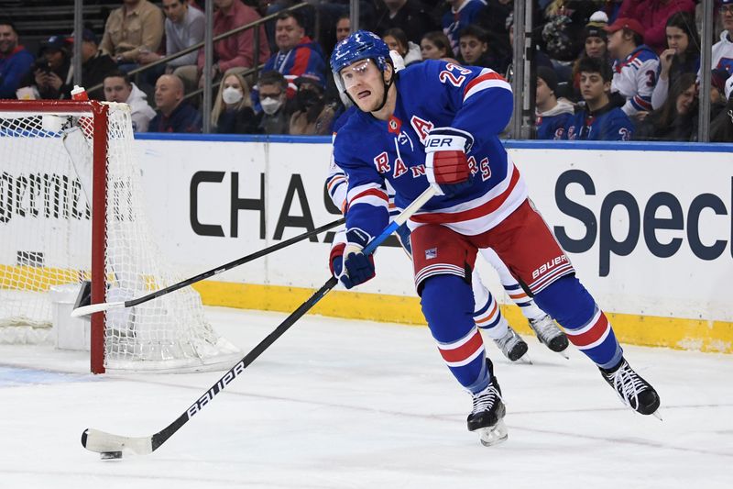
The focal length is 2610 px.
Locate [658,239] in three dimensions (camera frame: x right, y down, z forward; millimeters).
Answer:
(1190, -19, 10625)

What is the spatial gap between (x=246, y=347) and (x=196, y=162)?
2.86m

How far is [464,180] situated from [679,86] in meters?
4.28

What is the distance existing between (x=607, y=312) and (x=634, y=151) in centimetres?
69

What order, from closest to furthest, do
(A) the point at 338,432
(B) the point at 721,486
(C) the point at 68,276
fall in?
(B) the point at 721,486 < (A) the point at 338,432 < (C) the point at 68,276

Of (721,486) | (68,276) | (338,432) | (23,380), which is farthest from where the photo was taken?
(68,276)

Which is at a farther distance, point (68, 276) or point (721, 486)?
point (68, 276)

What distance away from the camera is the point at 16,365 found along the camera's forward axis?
32.6ft

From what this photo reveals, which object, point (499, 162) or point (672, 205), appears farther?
point (672, 205)

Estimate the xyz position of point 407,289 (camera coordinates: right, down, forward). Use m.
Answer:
(0.19, 0.21, 12.26)

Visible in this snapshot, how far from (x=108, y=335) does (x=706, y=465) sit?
3664 mm

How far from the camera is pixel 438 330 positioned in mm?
6809

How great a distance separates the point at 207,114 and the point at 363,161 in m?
6.93

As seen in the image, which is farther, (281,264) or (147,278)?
(281,264)

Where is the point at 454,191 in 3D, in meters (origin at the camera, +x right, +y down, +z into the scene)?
(0.22, -0.14, 6.64)

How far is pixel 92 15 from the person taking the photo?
15.2 m

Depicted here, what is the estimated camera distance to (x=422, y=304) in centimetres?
687

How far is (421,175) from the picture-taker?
6.93 meters

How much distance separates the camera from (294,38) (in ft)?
43.5

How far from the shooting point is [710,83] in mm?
10555

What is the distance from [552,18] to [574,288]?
15.2ft

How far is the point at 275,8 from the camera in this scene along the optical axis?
44.3 feet

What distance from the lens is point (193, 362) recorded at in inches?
379
